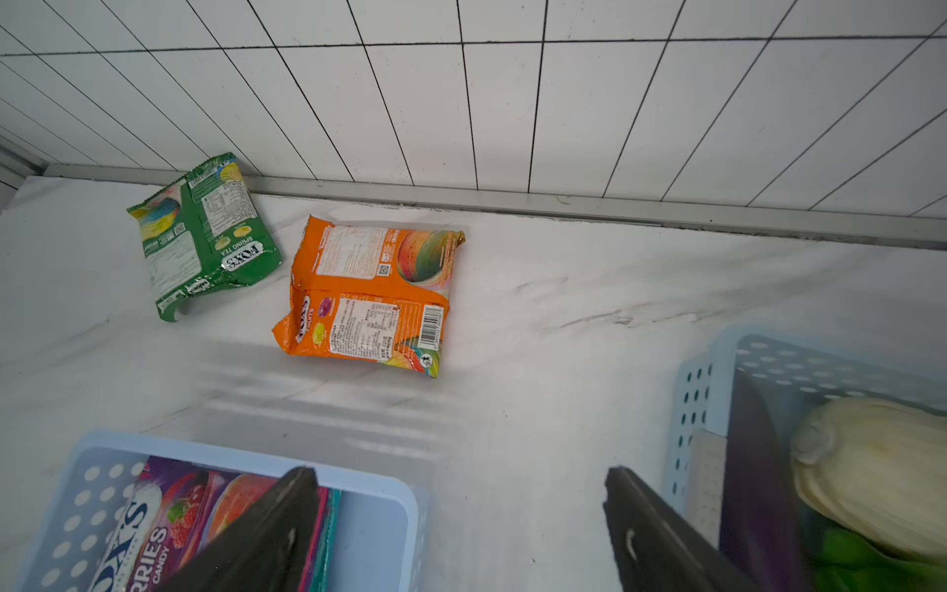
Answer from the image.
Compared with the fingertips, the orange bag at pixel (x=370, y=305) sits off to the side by 0.083 m left.
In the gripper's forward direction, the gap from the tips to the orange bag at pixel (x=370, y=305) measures 0.200 m.
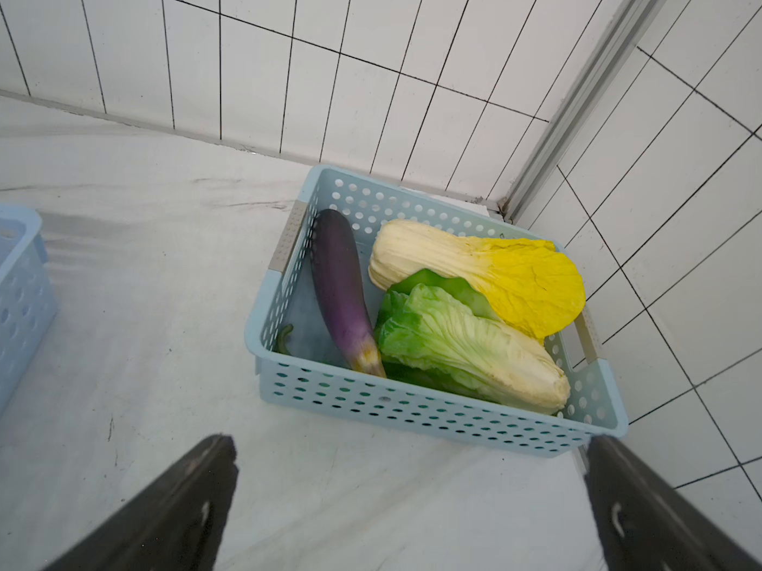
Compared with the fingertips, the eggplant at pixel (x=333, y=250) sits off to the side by 0.076 m left.
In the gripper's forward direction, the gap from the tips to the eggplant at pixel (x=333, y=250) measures 0.244 m.
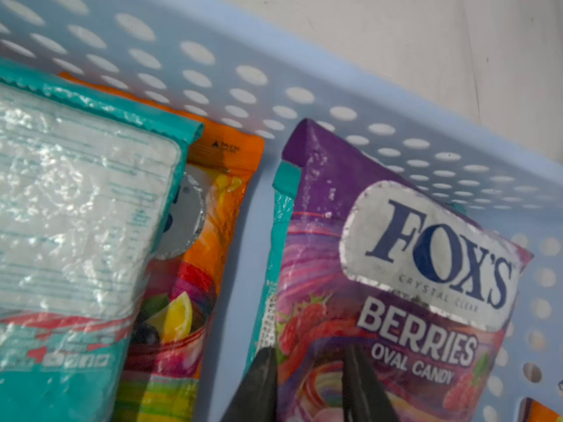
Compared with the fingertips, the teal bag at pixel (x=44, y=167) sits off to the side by 0.080 m left.
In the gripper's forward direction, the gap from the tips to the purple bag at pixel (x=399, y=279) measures 0.008 m.
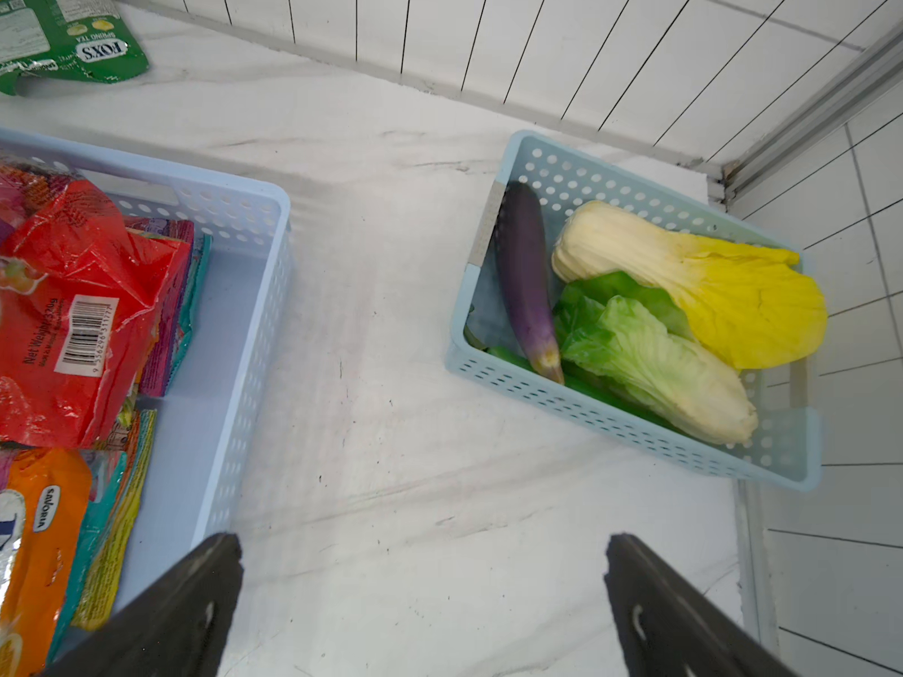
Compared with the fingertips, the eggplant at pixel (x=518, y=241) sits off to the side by 0.084 m right.
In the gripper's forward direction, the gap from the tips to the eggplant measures 0.281 m.
